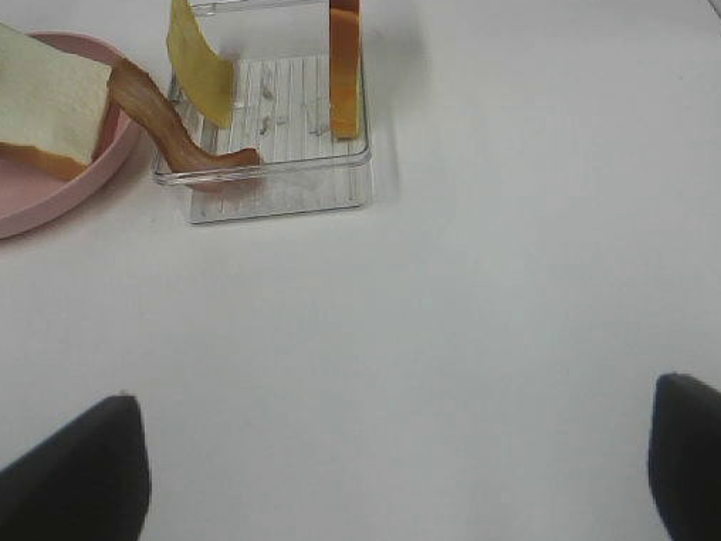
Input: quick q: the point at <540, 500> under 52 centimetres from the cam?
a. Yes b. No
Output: a
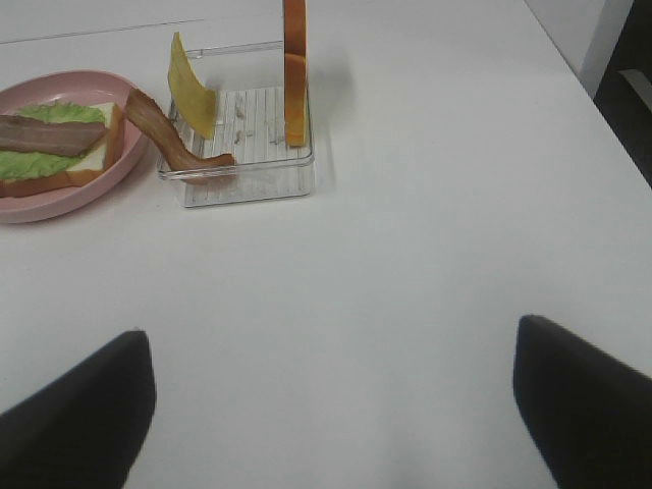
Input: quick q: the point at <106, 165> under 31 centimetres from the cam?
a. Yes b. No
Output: b
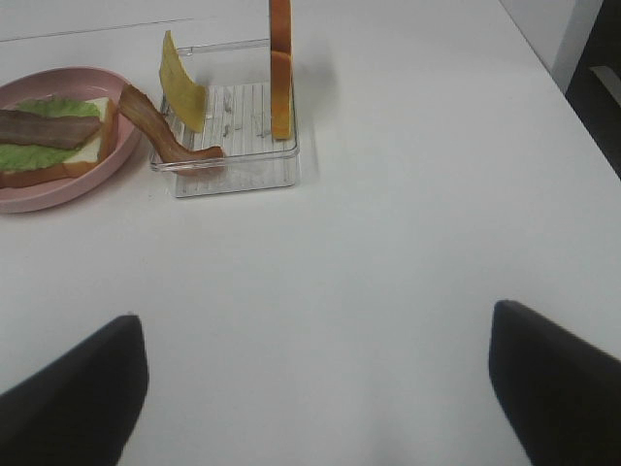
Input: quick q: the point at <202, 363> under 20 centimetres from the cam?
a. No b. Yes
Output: a
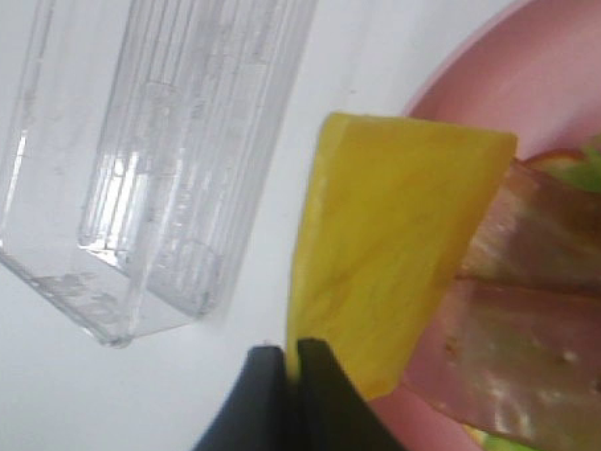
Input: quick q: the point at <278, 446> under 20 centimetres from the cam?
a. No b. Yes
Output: b
